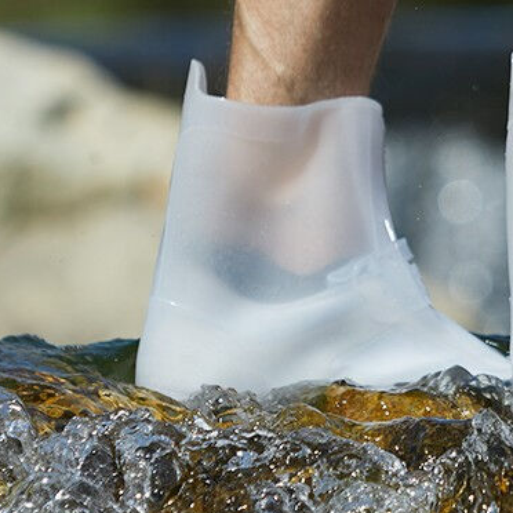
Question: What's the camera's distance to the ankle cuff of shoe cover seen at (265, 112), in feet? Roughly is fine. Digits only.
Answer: 6

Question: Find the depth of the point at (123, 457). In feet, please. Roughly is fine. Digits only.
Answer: 5

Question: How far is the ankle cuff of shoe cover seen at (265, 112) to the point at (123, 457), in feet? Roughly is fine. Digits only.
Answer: 1

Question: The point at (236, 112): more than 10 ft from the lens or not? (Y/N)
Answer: N.

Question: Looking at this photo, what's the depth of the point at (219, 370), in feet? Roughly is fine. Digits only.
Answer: 6

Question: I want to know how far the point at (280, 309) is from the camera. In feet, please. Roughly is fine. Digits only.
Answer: 6

